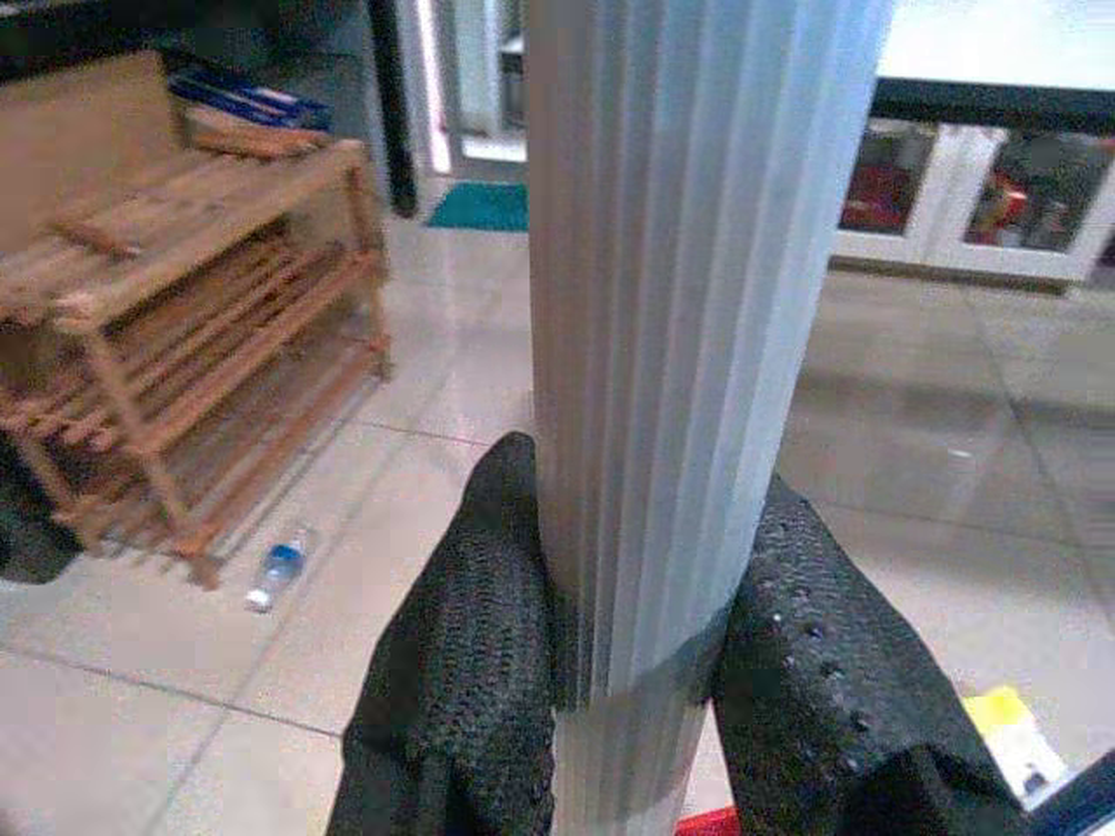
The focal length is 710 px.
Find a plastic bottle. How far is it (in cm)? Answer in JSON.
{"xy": [284, 561], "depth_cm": 98.5}
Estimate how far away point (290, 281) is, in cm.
119.7
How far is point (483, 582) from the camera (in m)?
0.066
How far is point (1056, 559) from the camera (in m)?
1.000
